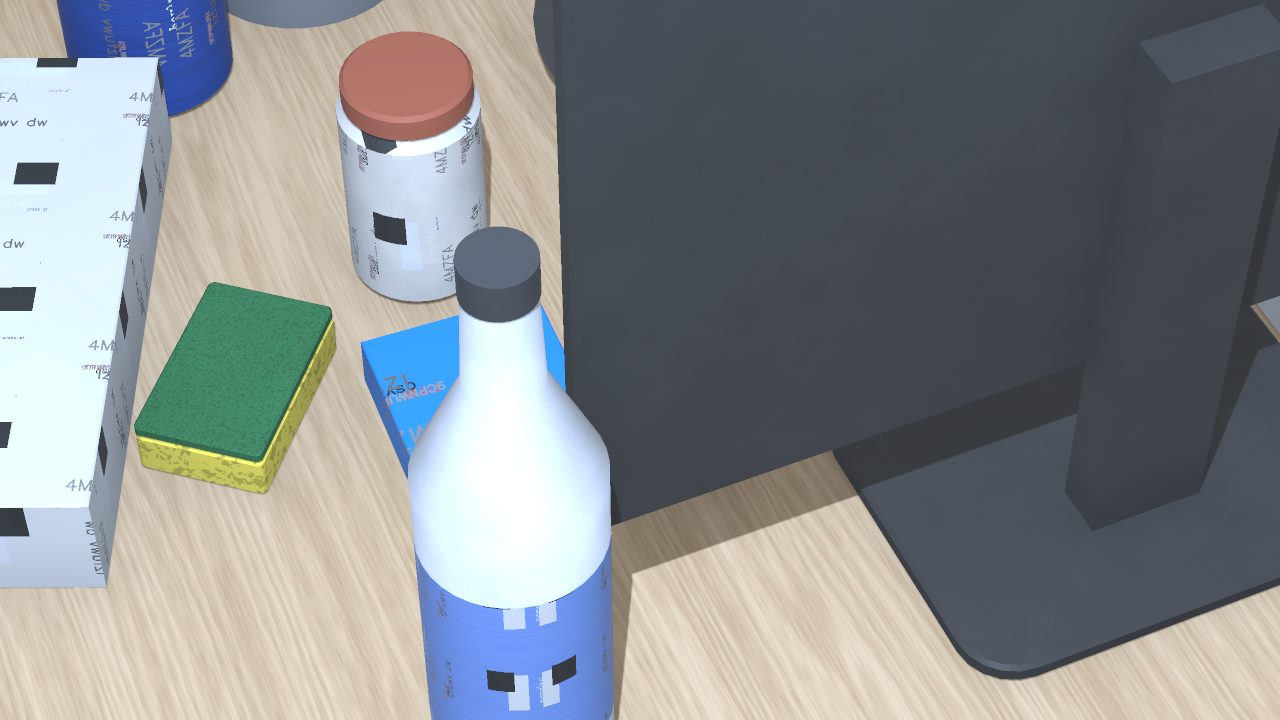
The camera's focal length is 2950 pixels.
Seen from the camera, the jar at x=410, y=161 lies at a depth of 1.34 meters.
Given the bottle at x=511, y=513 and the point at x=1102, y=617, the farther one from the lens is the point at x=1102, y=617.
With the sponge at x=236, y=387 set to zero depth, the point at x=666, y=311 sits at -0.22 meters.
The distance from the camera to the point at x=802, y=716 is 1.26 meters.
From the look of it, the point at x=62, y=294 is 1.34 meters from the camera.
